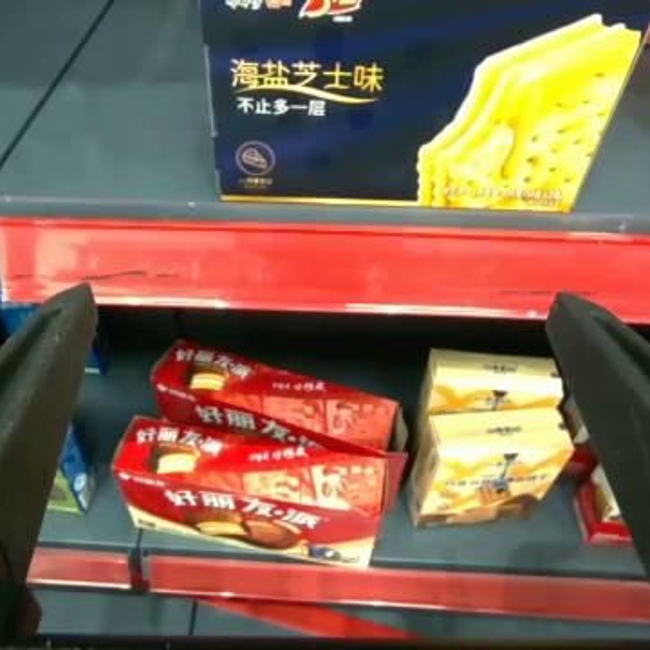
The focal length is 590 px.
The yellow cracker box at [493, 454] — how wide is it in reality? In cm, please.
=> 13.4 centimeters
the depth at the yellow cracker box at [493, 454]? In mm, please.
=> 504 millimeters
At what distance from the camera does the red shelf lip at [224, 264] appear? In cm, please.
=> 27.6 centimeters
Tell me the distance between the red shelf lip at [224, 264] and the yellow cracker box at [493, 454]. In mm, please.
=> 338 millimeters
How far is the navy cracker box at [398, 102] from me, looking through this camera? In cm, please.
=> 23.2 centimeters
